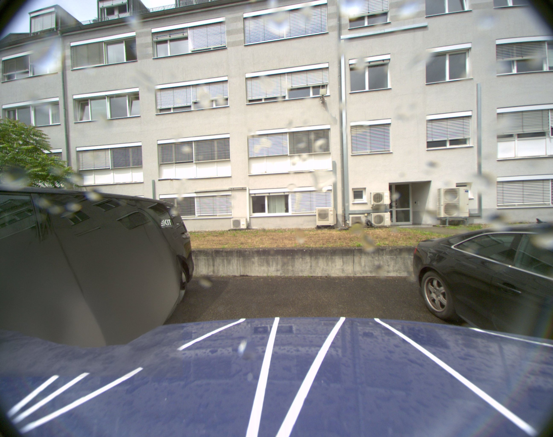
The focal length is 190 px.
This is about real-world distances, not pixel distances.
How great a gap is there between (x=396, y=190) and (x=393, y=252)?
9676mm

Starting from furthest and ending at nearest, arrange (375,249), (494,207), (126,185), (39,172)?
(126,185), (494,207), (39,172), (375,249)

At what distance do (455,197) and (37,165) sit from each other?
60.9 feet

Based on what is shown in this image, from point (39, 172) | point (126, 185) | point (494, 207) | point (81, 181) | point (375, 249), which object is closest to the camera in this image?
point (375, 249)

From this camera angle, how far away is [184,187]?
10712mm

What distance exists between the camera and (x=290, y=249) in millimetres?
5392

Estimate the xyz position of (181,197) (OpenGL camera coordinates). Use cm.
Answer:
(-529, 128, -1072)

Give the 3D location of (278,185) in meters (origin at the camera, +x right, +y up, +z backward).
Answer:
(0.02, 1.80, -10.01)

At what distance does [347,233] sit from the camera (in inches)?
338

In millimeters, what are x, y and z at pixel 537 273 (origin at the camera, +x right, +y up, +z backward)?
(2253, -460, -1680)

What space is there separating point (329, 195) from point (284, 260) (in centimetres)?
616

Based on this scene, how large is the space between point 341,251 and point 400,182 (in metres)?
6.60

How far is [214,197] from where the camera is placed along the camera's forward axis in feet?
34.4

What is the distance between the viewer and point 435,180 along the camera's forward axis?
9.05 m

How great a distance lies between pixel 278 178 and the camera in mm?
10000

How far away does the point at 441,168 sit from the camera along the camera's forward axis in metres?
9.02

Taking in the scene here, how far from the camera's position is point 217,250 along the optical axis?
18.9 feet

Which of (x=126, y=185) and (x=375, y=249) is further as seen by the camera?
(x=126, y=185)

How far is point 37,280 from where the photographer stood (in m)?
1.66

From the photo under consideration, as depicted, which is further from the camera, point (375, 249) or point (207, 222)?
point (207, 222)

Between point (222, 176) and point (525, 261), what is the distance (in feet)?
34.8

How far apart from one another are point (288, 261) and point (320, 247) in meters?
1.36

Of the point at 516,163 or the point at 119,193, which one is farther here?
the point at 119,193
